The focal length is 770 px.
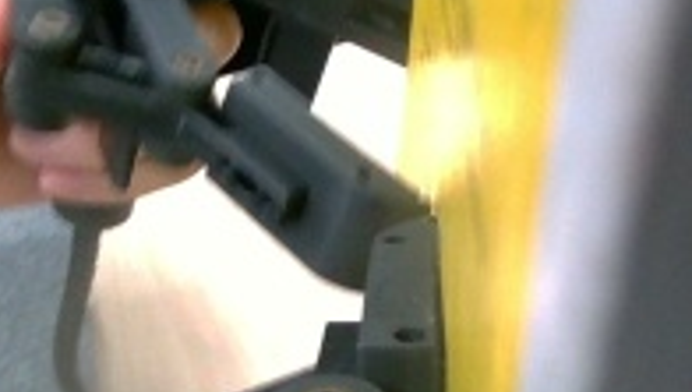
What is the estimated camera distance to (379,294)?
92 mm

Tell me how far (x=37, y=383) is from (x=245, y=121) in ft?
4.182

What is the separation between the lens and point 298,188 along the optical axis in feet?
0.425

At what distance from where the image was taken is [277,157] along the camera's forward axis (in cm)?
13.3

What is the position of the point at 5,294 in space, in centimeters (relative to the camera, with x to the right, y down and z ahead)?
(-61.4, 18.2, 145.8)

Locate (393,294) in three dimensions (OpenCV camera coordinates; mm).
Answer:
(6, 12, 92)

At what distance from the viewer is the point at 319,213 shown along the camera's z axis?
129 millimetres

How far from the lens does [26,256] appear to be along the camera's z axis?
1.539 m

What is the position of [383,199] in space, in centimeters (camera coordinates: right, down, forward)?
(0.6, 0.1, 12.5)

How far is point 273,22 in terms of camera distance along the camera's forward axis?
210mm

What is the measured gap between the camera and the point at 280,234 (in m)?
0.136

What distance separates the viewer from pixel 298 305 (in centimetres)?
34.0

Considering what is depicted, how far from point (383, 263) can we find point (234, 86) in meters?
0.052

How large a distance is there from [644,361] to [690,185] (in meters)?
0.010

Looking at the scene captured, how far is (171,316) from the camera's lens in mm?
349
